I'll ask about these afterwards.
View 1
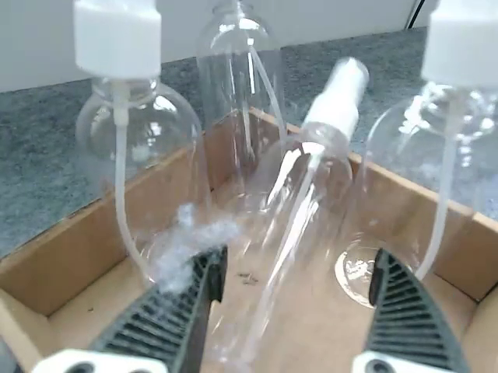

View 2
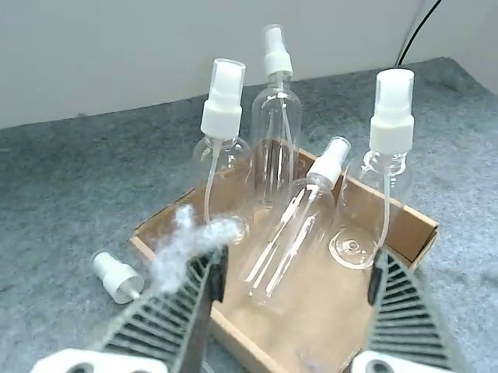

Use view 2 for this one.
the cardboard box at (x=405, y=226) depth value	260 mm
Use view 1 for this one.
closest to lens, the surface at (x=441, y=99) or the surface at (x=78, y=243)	The surface at (x=441, y=99)
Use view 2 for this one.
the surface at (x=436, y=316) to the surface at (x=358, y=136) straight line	312 mm
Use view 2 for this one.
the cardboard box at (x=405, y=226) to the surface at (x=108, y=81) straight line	338 mm
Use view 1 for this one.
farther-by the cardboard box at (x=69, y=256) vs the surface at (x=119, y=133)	41 mm
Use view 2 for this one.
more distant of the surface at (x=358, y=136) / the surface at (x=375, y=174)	The surface at (x=358, y=136)
